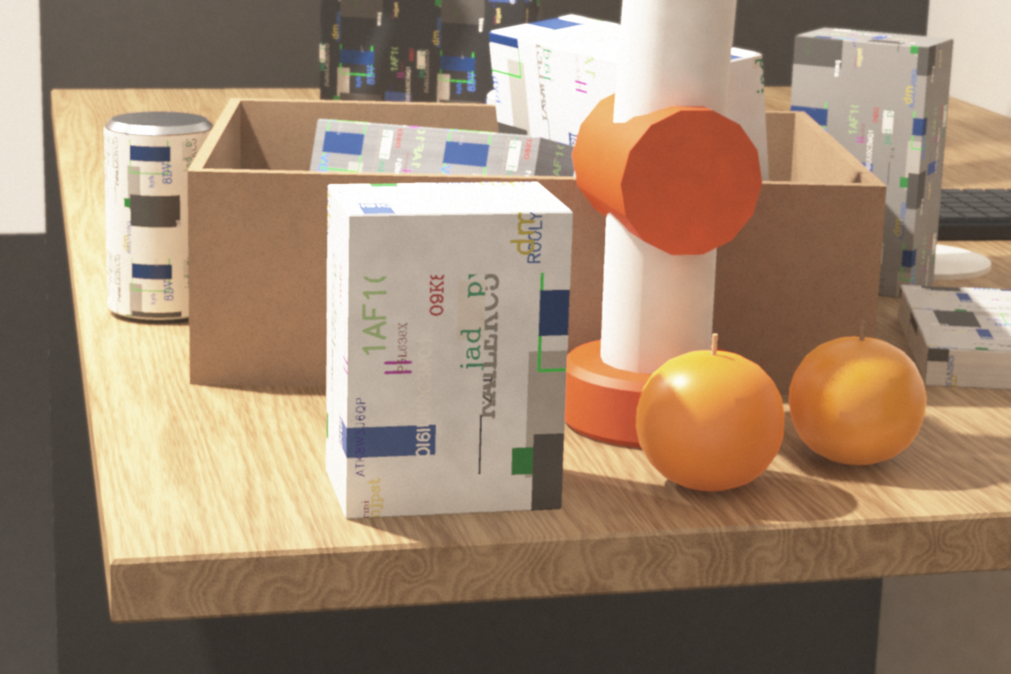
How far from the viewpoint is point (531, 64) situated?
50.18 inches

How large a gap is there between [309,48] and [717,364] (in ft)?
4.32

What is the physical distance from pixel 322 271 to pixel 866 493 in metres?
0.33

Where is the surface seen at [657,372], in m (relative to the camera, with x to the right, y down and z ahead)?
(0.073, 0.017, 1.008)

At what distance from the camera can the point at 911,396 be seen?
1034 millimetres

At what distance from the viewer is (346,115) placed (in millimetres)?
1381

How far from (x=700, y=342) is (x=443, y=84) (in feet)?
2.16

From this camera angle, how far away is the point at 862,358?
1.03 m

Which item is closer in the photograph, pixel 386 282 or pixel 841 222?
pixel 386 282

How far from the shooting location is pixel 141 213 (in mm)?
1263

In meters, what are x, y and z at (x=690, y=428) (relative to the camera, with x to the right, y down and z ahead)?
(0.086, 0.043, 0.981)

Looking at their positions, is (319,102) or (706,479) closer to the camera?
(706,479)

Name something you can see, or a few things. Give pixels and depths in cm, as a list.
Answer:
- box [446, 347]: 94.9 cm

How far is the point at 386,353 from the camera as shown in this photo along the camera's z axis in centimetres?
94.4

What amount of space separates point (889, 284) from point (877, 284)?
9.81 inches

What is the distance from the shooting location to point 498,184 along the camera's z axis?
100.1cm

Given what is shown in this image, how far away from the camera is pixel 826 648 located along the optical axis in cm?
256.5

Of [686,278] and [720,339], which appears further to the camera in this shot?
[720,339]
